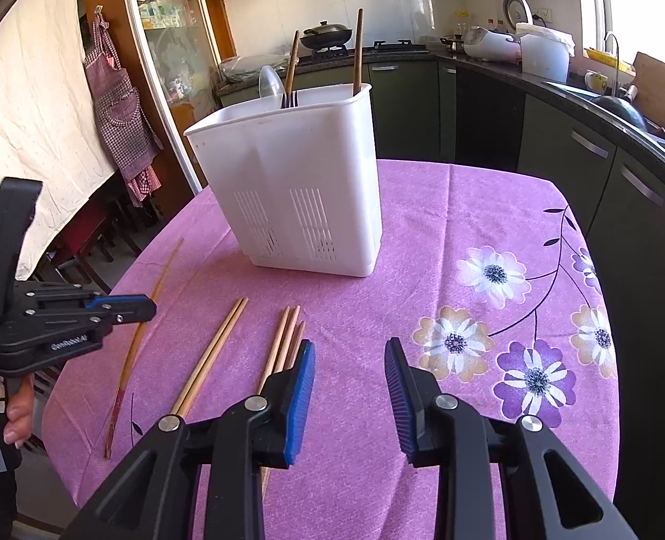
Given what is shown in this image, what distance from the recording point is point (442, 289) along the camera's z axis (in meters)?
0.232

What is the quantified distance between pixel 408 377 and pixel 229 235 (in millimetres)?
316

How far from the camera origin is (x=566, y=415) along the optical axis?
0.132 meters

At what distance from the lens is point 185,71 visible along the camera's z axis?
1074mm

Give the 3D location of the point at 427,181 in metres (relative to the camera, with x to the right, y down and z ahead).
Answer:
(0.125, -0.118, 0.355)

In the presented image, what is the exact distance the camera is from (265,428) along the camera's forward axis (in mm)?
71

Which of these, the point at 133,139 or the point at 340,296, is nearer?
the point at 340,296

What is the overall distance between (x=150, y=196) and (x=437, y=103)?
1675 millimetres

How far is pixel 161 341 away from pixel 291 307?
14.3 cm

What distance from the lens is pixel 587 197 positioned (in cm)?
47.6

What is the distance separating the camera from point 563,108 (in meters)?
0.459

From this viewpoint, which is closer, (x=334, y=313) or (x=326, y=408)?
(x=326, y=408)

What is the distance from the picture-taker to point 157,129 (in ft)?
3.252

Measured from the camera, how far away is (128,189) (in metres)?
1.098

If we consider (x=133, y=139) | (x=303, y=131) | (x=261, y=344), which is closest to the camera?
(x=303, y=131)

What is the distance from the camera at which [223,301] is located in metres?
0.273

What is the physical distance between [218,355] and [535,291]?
284 mm

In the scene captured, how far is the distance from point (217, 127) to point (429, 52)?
1.689m

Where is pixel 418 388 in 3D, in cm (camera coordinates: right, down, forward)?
(2.8, 3.8, 8.4)

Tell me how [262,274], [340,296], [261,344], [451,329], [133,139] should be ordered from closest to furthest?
[451,329]
[261,344]
[340,296]
[262,274]
[133,139]

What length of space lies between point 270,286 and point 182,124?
4.151 feet

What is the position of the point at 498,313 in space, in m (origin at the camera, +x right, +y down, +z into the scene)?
(0.133, 0.034, 0.204)
